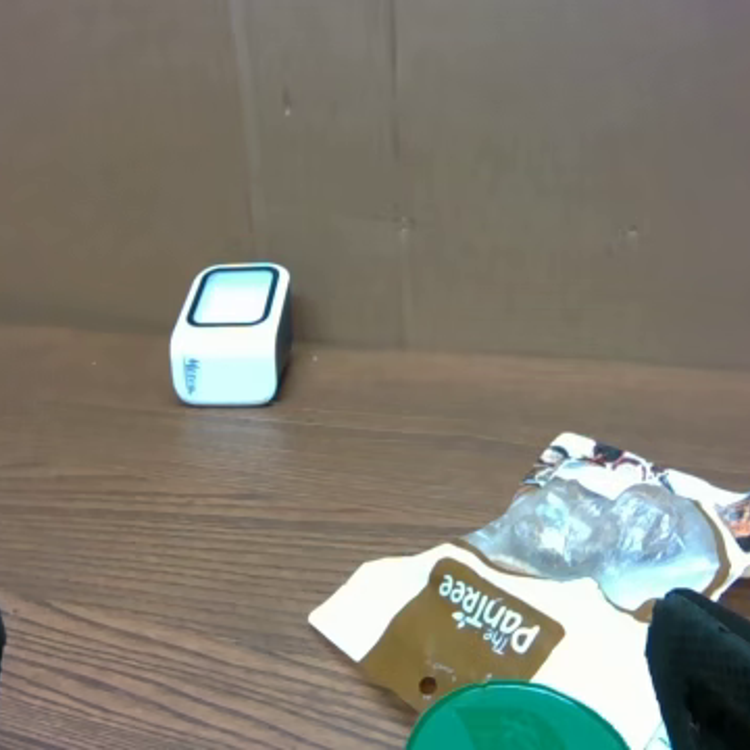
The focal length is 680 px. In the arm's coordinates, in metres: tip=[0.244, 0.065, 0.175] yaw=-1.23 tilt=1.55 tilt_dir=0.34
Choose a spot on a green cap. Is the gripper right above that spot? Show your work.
Green cap: at (505, 715)
Where the gripper would land: below the image
Offset right in the image ≈ 0.042 m
Offset up in the image ≈ 0.059 m
Image right, in the arm's axes = (cos(yaw), sin(yaw)) = (cos(-1.23), sin(-1.23)) = (0.334, -0.942)
Image up, in the arm's axes = (-sin(yaw), cos(yaw)) = (0.942, 0.334)
Move = offset right × image right + offset up × image up = 0.042 × (0.334, -0.942) + 0.059 × (0.942, 0.334) = (0.070, -0.020) m
New position = tip + move = (0.244, 0.065) + (0.070, -0.020) = (0.314, 0.045) m
Length of the move = √(0.070² + (-0.020)²) = 0.073 m
Lined up (within 0.02 m)? 0.073 ≥ 0.02, so no
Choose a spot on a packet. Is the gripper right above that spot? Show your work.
Packet: at (513, 605)
Where the gripper would land: below the image
Offset right in the image ≈ 0.069 m
Offset up in the image ≈ 0.150 m
Image right, in the arm's axes = (cos(yaw), sin(yaw)) = (cos(-1.23), sin(-1.23)) = (0.334, -0.942)
Image up, in the arm's axes = (-sin(yaw), cos(yaw)) = (0.942, 0.334)
Move = offset right × image right + offset up × image up = 0.069 × (0.334, -0.942) + 0.150 × (0.942, 0.334) = (0.164, -0.015) m
New position = tip + move = (0.244, 0.065) + (0.164, -0.015) = (0.408, 0.050) m
Length of the move = √(0.164² + (-0.015)²) = 0.165 m
Lined up (within 0.02 m)? 0.165 ≥ 0.02, so no
